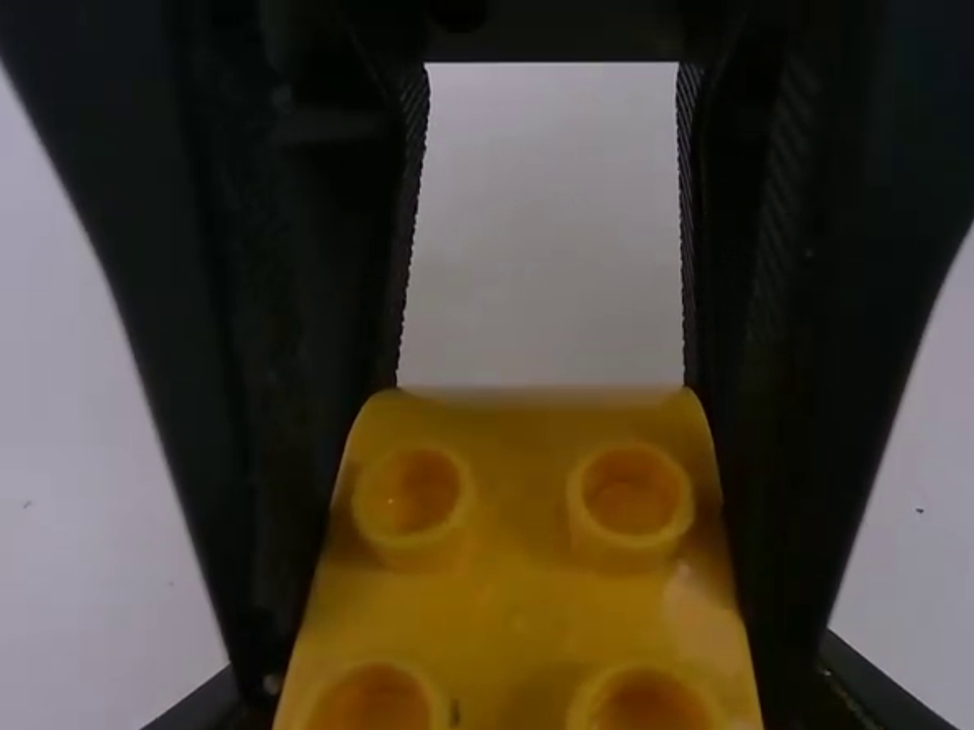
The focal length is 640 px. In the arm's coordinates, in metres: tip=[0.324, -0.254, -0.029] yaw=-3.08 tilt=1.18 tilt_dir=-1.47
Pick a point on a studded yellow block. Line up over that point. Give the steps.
Studded yellow block: pixel (527, 574)
Going straight down, the gripper lands at: (542, 632)
Gap right in the image ~ 0.003 m
Gap up in the image ~ -0.012 m (measured in the arm's xy plane; from this camera angle, the point appears above the landing spot)
Image right, in the arm's axes = (cos(yaw), sin(yaw)) = (cos(-3.08), sin(-3.08)) = (-0.998, -0.062)
Image up, in the arm's axes = (-sin(yaw), cos(yaw)) = (0.062, -0.998)
Move = gap right * image right + gap up * image up = 0.003 * (-0.998, -0.062) + (-0.012) * (0.062, -0.998) = (-0.004, 0.012) m
Goal = tip + move = (0.324, -0.254) + (-0.004, 0.012) = (0.320, -0.242) m
Length of the move = sqrt((-0.004)**2 + 0.012**2) = 0.013 m
Lined up to begin with (within 0.02 m)? 0.013 < 0.02, so yes
